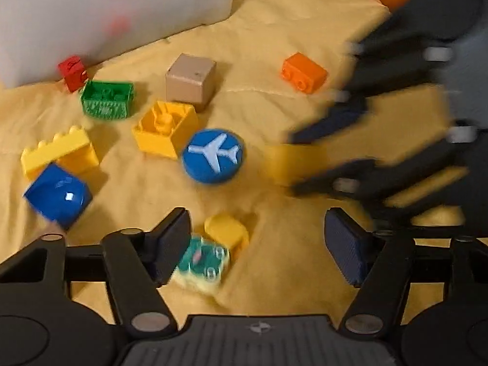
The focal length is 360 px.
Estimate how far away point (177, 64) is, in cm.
26.1
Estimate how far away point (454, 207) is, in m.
0.124
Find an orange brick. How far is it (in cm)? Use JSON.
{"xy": [304, 71], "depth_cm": 28.1}
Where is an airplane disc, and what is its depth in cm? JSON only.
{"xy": [212, 156], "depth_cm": 23.2}
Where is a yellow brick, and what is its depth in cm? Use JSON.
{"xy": [291, 167], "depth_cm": 21.2}
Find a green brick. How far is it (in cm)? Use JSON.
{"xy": [108, 100], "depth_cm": 24.8}
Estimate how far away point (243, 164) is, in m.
0.238
